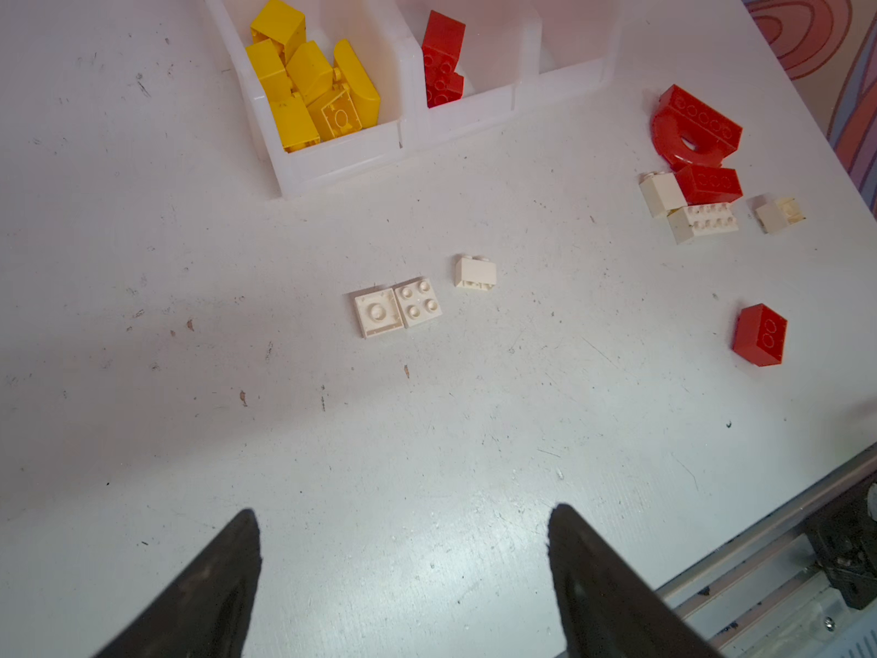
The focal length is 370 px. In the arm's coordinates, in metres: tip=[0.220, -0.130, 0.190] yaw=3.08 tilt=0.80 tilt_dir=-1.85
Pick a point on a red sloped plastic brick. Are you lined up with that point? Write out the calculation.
Red sloped plastic brick: at (759, 325)
Where the gripper would land, going straight down: (340, 481)
Gap right in the picture ≈ 0.399 m
Gap up in the picture ≈ 0.124 m
Picture right, in the arm's axes = (cos(yaw), sin(yaw)) = (cos(3.08), sin(3.08)) = (-0.998, 0.062)
Picture up, in the arm's axes = (-sin(yaw), cos(yaw)) = (-0.062, -0.998)
Move = gap right * picture right + gap up * picture up = 0.399 * (-0.998, 0.062) + 0.124 * (-0.062, -0.998) = (-0.406, -0.099) m
New position = tip + move = (0.220, -0.130) + (-0.406, -0.099) = (-0.186, -0.229) m
Distance to move = sqrt((-0.406)^2 + (-0.099)^2) = 0.418 m
Lined up (within 0.02 m)? 0.418 >= 0.02, so no
